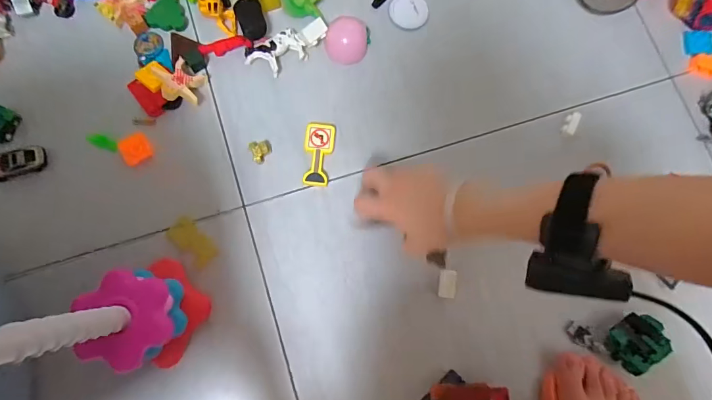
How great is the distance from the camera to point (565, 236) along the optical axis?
291 mm

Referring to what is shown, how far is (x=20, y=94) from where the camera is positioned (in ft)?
1.63

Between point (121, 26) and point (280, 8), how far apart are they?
8.50 inches

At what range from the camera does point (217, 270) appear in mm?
465

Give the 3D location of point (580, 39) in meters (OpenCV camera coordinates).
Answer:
(0.316, -0.227, 0.572)

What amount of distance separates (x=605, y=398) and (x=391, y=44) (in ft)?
1.60

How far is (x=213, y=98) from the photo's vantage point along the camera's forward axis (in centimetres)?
50.6

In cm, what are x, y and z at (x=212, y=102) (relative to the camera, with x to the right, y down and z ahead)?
(-19.0, -12.8, 50.5)

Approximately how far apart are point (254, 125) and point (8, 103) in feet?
1.10

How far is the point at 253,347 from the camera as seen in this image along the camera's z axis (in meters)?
0.46

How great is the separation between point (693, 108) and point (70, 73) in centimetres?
83.6

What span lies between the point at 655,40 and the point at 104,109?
75.6 cm

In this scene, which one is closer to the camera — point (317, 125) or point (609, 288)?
point (609, 288)

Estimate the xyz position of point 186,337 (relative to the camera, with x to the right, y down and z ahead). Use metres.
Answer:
(-0.196, 0.159, 0.444)

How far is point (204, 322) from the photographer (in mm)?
450

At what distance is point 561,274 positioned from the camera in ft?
1.05

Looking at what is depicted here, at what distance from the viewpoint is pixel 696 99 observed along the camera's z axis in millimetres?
557

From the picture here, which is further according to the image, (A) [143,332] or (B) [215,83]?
(B) [215,83]

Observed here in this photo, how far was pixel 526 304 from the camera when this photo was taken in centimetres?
47.9

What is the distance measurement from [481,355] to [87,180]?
0.52 meters

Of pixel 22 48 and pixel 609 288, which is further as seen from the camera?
pixel 22 48

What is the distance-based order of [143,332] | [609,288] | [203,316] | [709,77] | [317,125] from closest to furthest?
[609,288], [143,332], [203,316], [317,125], [709,77]

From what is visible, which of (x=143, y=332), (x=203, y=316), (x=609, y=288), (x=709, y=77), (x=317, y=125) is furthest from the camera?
(x=709, y=77)
